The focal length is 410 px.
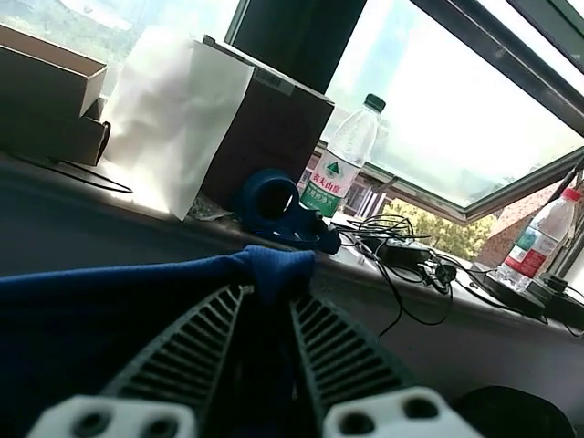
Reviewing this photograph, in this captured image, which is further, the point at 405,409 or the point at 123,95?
the point at 123,95

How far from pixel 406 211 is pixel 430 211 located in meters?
0.06

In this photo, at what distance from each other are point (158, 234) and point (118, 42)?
0.32 meters

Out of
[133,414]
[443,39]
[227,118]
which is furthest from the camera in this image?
[443,39]

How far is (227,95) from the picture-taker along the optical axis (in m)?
0.45

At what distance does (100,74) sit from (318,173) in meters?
0.35

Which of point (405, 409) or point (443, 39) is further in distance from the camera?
point (443, 39)

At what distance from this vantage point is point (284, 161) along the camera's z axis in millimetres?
582

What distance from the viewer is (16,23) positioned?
55.9 centimetres

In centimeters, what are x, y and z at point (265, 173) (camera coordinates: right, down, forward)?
(-3.0, -5.3, 55.3)

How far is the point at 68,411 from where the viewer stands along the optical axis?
74mm

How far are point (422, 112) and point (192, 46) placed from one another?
622mm

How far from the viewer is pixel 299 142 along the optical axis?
580 millimetres

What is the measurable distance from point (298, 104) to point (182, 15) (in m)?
0.24

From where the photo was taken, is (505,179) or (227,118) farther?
(505,179)

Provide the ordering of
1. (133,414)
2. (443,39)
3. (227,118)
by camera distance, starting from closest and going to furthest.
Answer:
(133,414), (227,118), (443,39)

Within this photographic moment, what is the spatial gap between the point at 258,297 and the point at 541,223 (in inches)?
37.56

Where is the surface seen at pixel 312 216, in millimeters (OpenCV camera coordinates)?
(36, 4, 607)

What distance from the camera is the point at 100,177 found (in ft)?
1.56

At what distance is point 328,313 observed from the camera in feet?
0.36

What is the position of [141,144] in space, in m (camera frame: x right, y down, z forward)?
(-0.180, -0.085, 0.510)

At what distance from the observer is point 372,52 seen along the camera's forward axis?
2.664 ft

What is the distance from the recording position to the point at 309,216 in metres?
0.60
